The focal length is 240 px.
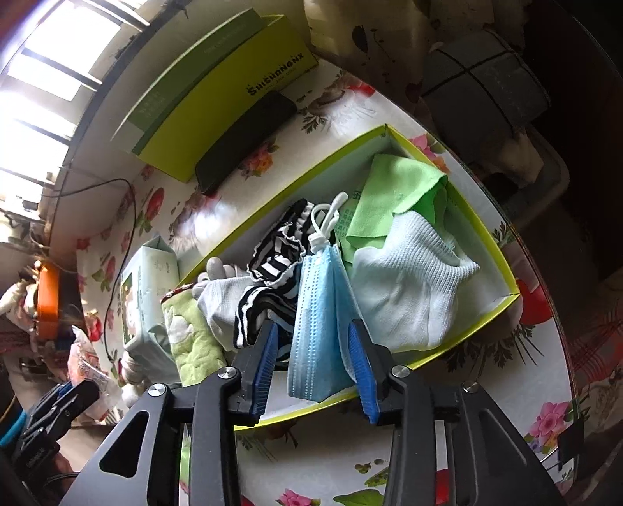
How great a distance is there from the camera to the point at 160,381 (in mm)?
231

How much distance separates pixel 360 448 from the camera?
14.8 centimetres

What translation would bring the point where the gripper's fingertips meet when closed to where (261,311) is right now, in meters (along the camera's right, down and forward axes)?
(-0.031, -0.008, 0.010)

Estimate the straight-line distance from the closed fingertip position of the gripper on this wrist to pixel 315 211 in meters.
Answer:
0.08

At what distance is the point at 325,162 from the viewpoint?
0.565 feet

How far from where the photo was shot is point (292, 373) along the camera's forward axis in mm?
116

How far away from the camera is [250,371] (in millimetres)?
80

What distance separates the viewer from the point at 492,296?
0.407 feet

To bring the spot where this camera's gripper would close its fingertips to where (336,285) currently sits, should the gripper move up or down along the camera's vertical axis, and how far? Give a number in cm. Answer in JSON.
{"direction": "up", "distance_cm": 2.6}

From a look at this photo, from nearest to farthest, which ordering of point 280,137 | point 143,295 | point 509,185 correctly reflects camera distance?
point 143,295, point 280,137, point 509,185

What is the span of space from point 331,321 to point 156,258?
0.24 metres

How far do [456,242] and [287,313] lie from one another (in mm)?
118

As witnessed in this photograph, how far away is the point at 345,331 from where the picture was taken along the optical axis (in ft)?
0.40

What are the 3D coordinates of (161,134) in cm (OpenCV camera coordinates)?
(-19.8, -17.1, 23.6)

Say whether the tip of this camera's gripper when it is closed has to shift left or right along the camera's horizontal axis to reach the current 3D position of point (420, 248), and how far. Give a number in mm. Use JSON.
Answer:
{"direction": "right", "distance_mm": 57}

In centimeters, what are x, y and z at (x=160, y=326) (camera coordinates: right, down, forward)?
(-16.0, 6.6, 21.3)

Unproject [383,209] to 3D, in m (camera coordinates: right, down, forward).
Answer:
(0.054, -0.041, 0.170)

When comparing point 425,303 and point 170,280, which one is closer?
point 425,303

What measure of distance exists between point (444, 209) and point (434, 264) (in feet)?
0.15

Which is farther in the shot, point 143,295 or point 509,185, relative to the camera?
point 509,185

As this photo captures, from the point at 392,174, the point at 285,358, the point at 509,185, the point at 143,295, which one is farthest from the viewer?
the point at 509,185

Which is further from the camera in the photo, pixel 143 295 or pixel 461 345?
pixel 143 295

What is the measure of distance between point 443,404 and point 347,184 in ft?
0.56

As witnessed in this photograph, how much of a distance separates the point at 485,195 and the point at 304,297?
14.7 cm

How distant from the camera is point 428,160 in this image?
5.24 inches

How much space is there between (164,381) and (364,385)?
0.27 m

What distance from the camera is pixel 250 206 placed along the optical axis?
0.24 metres
